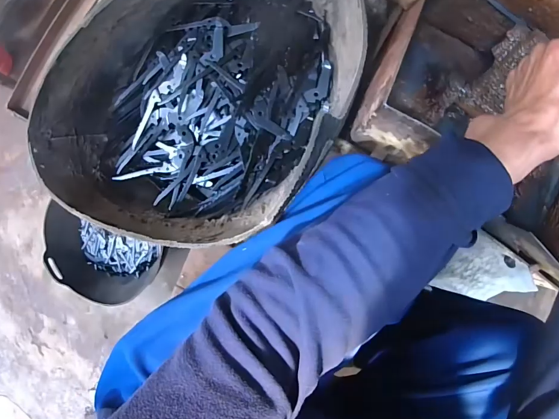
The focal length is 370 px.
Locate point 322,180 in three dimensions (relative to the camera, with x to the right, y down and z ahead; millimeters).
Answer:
(38, -25, 324)

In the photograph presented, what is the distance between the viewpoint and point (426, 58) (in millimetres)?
510

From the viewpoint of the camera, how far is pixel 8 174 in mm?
1167

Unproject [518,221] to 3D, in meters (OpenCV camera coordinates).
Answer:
(0.408, 0.019, 0.533)

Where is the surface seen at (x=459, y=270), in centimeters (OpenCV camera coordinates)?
(29.8, 10.0, 55.3)

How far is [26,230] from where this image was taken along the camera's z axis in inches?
47.28

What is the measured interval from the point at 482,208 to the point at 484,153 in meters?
0.036

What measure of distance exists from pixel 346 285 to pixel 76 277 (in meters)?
1.071

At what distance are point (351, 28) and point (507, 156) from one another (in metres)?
0.300

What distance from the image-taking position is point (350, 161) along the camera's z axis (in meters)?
0.314

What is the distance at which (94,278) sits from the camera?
1.066 m

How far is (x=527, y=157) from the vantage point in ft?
0.667

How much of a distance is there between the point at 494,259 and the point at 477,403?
273 mm

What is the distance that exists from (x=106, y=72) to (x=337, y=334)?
0.474 meters

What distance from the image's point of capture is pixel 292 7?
45.7cm

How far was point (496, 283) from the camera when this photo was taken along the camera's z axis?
532 millimetres

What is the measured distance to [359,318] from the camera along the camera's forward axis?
22.2 centimetres
